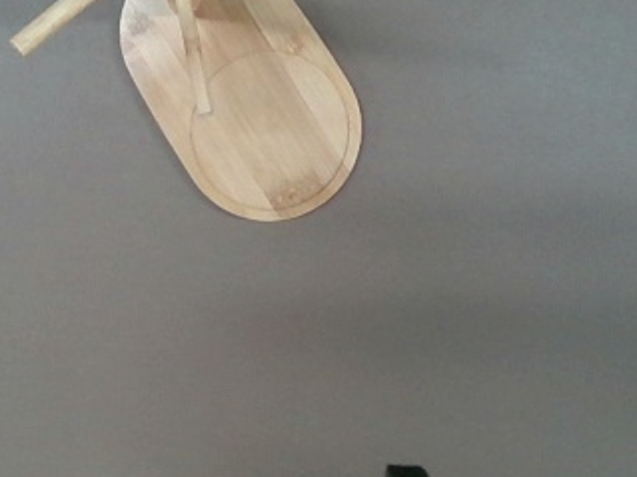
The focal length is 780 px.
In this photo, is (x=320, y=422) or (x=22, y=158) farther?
(x=320, y=422)

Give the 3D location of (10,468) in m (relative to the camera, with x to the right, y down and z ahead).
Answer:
(-0.249, 0.187, 0.603)

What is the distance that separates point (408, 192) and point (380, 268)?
63 mm

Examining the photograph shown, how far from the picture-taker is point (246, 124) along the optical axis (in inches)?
22.83

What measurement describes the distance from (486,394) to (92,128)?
37.8 centimetres

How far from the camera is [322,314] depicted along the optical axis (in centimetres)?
62.2

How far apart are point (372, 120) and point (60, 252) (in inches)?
10.29

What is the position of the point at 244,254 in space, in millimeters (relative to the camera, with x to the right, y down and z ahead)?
(-59, 12, 605)

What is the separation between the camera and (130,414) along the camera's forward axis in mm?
611

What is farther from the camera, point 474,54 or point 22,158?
point 474,54

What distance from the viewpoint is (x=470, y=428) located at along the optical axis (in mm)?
655

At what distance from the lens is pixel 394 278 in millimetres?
626

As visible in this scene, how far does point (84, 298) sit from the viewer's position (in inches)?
23.26

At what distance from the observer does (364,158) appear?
607 millimetres

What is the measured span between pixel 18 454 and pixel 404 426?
31.3 centimetres

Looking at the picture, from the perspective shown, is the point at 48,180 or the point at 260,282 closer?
the point at 48,180

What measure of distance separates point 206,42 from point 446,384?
1.082 ft

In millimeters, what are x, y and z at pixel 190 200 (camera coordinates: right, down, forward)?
(-99, -29, 592)

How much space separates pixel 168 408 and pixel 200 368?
0.042 m

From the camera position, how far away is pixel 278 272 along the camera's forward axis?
24.05 inches

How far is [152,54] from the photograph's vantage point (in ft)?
1.843
